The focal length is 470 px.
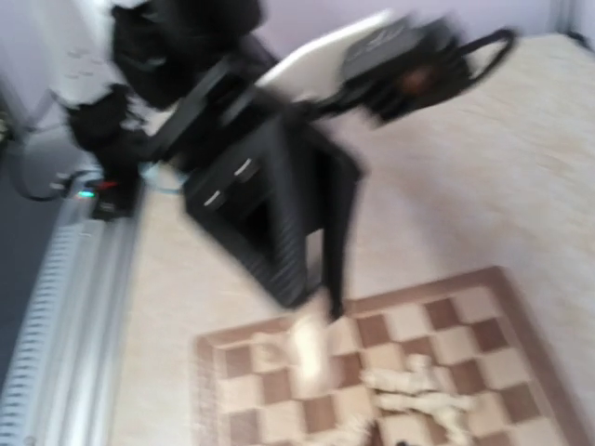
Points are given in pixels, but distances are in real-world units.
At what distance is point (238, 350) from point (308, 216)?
0.252m

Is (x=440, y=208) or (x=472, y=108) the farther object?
(x=472, y=108)

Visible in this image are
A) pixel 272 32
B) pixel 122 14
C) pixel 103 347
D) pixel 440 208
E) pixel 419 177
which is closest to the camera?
pixel 122 14

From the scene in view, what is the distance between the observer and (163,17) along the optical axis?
0.246 m

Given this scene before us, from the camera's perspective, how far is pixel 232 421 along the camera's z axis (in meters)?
0.356

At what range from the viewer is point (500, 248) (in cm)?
45.1

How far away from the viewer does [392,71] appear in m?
0.182

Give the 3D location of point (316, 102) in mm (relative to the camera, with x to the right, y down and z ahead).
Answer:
(11, -57, 220)

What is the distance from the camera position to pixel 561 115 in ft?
1.906

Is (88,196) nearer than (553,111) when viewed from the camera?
No

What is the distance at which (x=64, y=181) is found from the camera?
0.692 metres

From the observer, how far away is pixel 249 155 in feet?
0.636

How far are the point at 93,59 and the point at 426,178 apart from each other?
1.351ft

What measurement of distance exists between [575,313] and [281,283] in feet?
1.107

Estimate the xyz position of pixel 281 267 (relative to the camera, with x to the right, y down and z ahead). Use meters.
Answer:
(-0.004, 0.016, 0.174)

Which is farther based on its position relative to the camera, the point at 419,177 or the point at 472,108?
the point at 472,108

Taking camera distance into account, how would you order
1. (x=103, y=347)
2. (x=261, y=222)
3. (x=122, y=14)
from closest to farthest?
1. (x=261, y=222)
2. (x=122, y=14)
3. (x=103, y=347)

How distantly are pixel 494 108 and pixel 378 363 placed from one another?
426mm

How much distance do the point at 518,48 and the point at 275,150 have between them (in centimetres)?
71.5

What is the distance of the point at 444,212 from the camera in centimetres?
50.0

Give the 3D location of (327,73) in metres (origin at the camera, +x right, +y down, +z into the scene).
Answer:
(0.016, -0.069, 0.212)

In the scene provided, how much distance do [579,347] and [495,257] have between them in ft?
0.390

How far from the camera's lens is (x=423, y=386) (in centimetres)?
32.9
